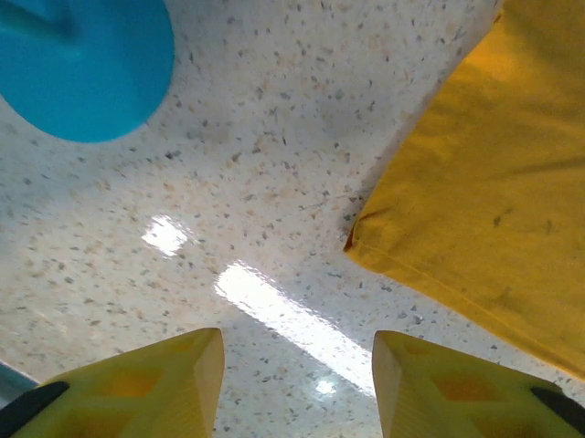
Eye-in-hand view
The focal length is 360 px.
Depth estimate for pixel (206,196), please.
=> about 0.150 m
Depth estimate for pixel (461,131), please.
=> about 0.141 m
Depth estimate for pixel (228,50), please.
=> about 0.136 m
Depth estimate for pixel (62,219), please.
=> about 0.154 m
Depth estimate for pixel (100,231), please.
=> about 0.155 m
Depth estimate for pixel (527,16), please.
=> about 0.131 m
